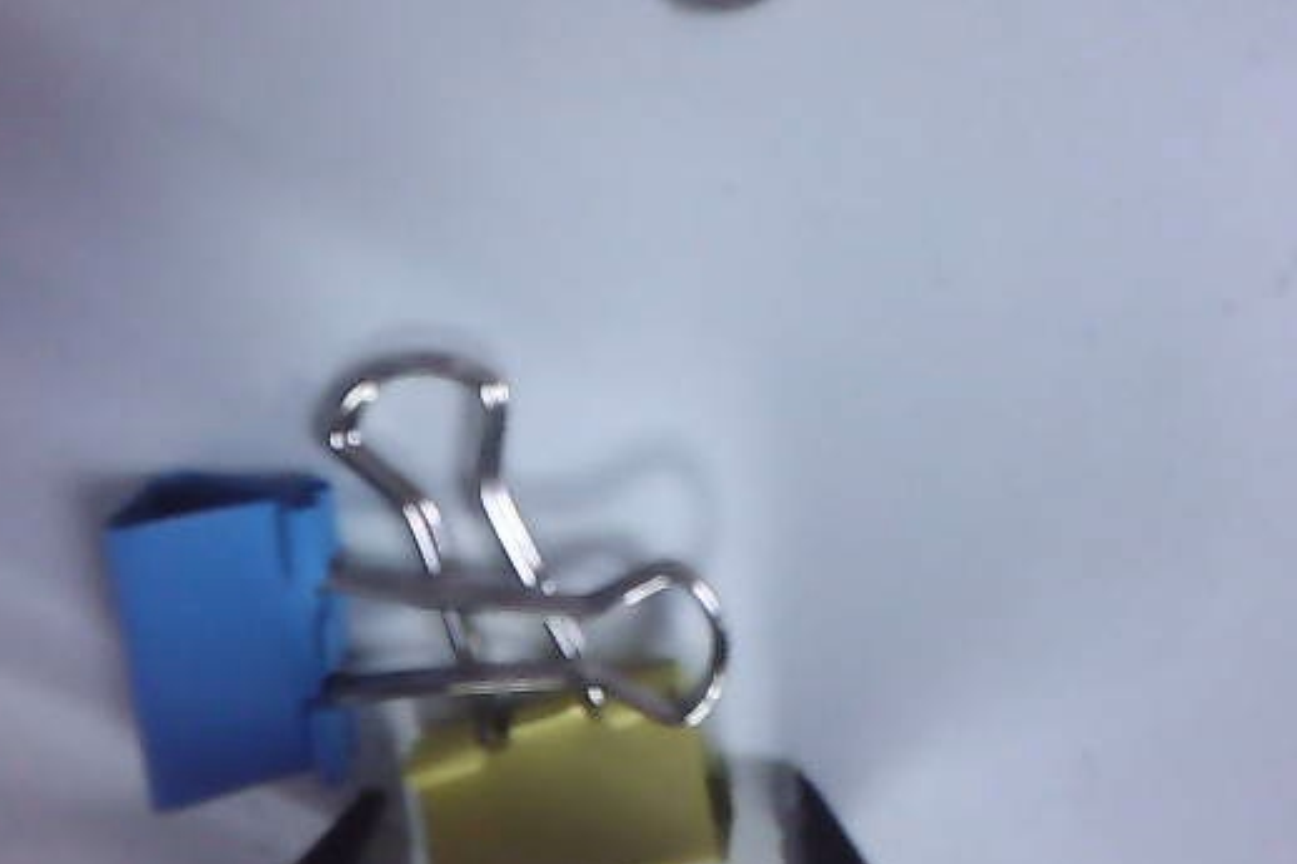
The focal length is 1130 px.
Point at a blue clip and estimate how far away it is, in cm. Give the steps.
Pixel: (219, 634)
Edge pixels: (210, 473), (252, 786)
Apparent span = sqrt((252 - 210)^2 + (786 - 473)^2) = 316 px
Physical span: about 2.6 cm
Depth = focal length * physical span / apparent span = 1130 * 2.6 / 316 = 9.3 cm
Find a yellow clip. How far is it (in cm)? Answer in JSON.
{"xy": [569, 822], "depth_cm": 9.4}
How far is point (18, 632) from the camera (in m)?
0.101
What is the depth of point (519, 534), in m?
0.096
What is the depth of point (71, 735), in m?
0.104
